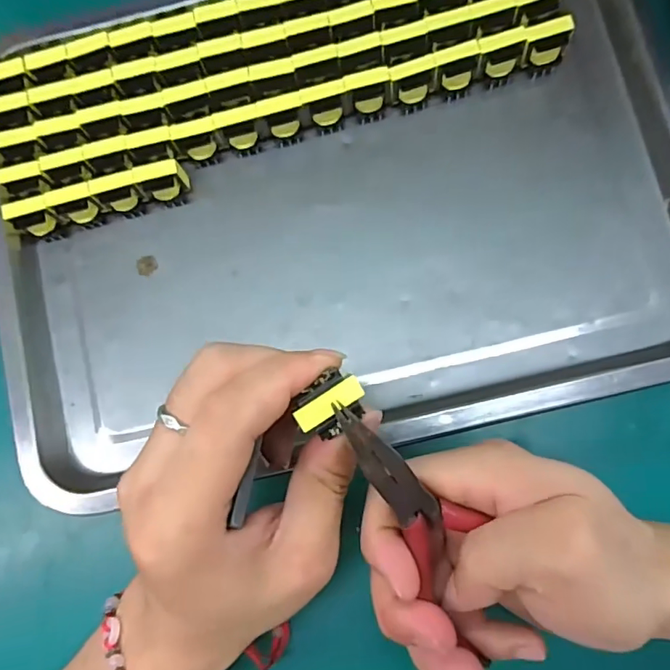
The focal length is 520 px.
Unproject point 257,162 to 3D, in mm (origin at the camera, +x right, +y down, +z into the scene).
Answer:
(-44, -98, 314)

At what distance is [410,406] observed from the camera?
0.27 metres

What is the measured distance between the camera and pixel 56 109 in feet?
1.03

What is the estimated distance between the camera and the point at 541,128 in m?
0.30

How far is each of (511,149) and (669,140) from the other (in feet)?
0.26

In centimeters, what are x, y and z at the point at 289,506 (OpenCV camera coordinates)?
(-1.6, 6.1, 17.7)

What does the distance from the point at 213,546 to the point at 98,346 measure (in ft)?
0.59

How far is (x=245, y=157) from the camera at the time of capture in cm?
31.4

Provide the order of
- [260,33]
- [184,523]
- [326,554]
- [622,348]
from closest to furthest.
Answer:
1. [184,523]
2. [326,554]
3. [622,348]
4. [260,33]

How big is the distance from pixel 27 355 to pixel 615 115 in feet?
1.13

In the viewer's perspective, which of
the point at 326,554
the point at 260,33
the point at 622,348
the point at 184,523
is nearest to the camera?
the point at 184,523

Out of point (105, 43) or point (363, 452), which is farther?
point (105, 43)

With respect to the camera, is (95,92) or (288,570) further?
(95,92)

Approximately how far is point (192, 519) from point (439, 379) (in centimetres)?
15.6

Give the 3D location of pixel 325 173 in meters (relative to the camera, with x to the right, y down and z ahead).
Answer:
(-0.004, -0.092, 0.311)

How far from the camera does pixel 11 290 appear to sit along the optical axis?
0.30m

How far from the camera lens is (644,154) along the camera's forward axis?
280 millimetres

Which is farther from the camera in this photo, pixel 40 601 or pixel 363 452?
pixel 40 601

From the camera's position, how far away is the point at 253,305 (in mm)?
294

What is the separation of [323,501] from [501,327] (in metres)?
0.15

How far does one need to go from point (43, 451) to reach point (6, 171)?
0.15 meters

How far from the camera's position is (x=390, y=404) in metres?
0.27

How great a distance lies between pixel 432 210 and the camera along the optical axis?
0.29m
